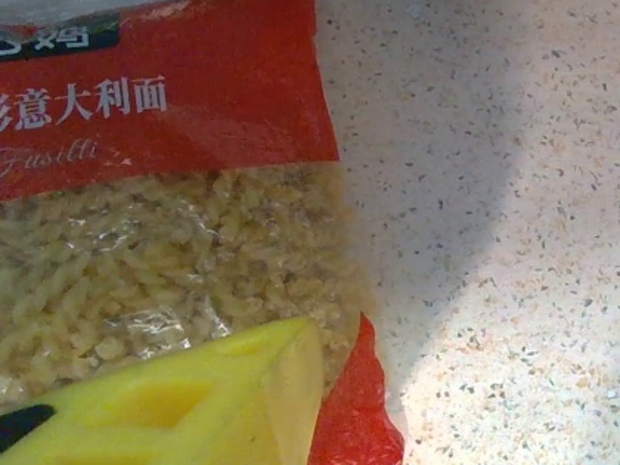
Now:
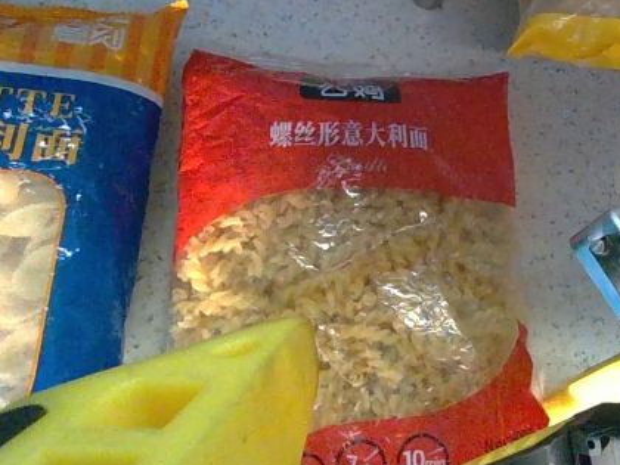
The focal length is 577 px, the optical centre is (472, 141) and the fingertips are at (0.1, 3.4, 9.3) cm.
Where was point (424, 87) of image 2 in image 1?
[161, 15]
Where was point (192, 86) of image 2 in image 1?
out of view
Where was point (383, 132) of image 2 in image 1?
[87, 96]
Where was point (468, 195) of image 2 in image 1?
[247, 163]
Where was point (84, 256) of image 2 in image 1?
out of view
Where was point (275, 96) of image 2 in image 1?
out of view
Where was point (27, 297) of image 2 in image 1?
out of view
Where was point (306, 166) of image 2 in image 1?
out of view
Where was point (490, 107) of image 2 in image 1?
[283, 24]
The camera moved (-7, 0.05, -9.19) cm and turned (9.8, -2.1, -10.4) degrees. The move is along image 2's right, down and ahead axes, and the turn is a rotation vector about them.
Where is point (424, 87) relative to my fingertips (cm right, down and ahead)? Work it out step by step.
Match in image 1: (161, 15)
Lens distortion: small
Without the rotation = (161, 15) rotated by (-9.8, 2.1, 10.4) degrees = (214, 67)
Shift in x = 214 − 424 = -210 px
Pixels from centre = 214 − 472 = -258 px
Depth = (focal length × move right − pixels from centre × move ahead) ÷ shift = (577 × (-7) − (-258) × (-9.19)) ÷ (-210) = (-4039 − 2371.02) ÷ (-210) = -6410.02 ÷ (-210) = 30.5 cm
Right of the camera = (x − centre x) × depth ÷ focal length = (424 − 472) × 30.5 ÷ 577 = -2.5 cm
Down from the camera = (y − centre y) × depth ÷ focal length = (87 − 141) × 30.5 ÷ 577 = -2.9 cm
Offset = (right, down, depth) − fingertips = (-2.5, -2.9, 30.5) − (0.1, 3.4, 9.3) = (-2.6, -6.3, 21.2) cm
Would the fingertips close on that exact spot? no
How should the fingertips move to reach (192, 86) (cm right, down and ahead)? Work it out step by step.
Match in image 1: out of view, so can't triangulate
Estimated depth ≈ 27.7 cm
Right of the camera = (x − centre x) × depth ÷ focal length = (192 − 472) × 27.7 ÷ 577 = -13.4 cm
Down from the camera = (y − centre y) × depth ÷ focal length = (86 − 141) × 27.7 ÷ 577 = -2.6 cm
Offset = (right, down, depth) − fingertips = (-13.4, -2.6, 27.7) − (0.1, 3.4, 9.3) = (-13.5, -6.0, 18.4) cm
Would the fingertips close on that exact spot? no
